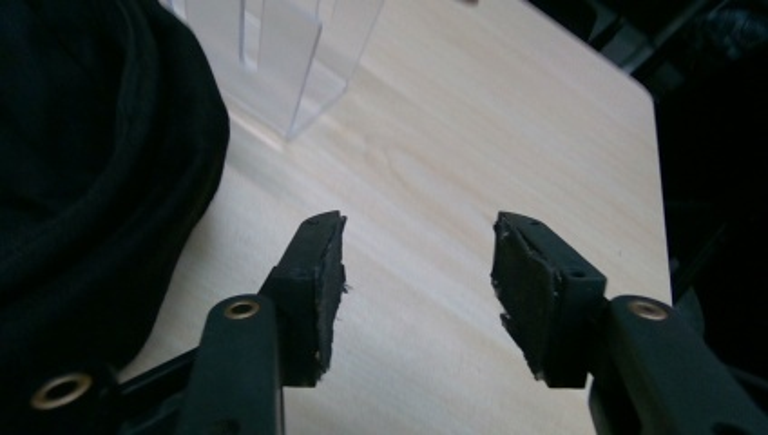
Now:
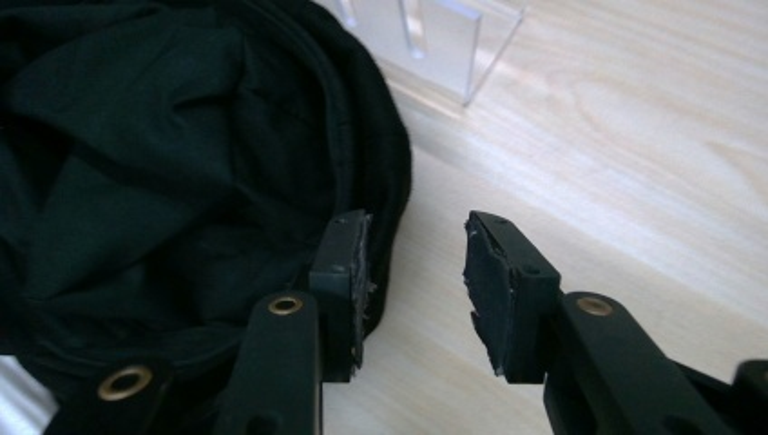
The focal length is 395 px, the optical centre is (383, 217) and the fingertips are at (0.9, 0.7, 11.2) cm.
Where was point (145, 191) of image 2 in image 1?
out of view
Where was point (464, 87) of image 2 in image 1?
[289, 123]
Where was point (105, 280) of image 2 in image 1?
out of view
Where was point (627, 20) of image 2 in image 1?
[426, 115]
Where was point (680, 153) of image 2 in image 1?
[466, 217]
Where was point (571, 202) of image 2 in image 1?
[383, 243]
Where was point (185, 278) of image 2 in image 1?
out of view
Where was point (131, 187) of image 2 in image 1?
out of view
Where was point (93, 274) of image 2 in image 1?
out of view
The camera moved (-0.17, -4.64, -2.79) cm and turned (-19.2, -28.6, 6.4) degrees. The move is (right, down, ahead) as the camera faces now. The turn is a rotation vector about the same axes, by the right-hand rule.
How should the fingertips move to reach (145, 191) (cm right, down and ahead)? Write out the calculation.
Same point in image 1: out of view, so can't triangulate
Depth by eye ≈ 15.7 cm
Right of the camera = (x - centre x) · depth / focal length = (145 - 383) · 15.7 / 395 = -9.5 cm
Down from the camera = (y - centre y) · depth / focal length = (191 - 217) · 15.7 / 395 = -1.0 cm
Offset = (right, down, depth) - fingertips = (-9.5, -1.0, 15.7) - (0.9, 0.7, 11.2) = (-10.4, -1.7, 4.5) cm
Between the fingers? no
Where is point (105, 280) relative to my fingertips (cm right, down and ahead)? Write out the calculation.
Same point in image 1: out of view, so can't triangulate
Depth by eye ≈ 16.0 cm
Right of the camera = (x - centre x) · depth / focal length = (105 - 383) · 16.0 / 395 = -11.3 cm
Down from the camera = (y - centre y) · depth / focal length = (280 - 217) · 16.0 / 395 = 2.6 cm
Offset = (right, down, depth) - fingertips = (-11.3, 2.6, 16.0) - (0.9, 0.7, 11.2) = (-12.2, 1.9, 4.8) cm
Between the fingers? no
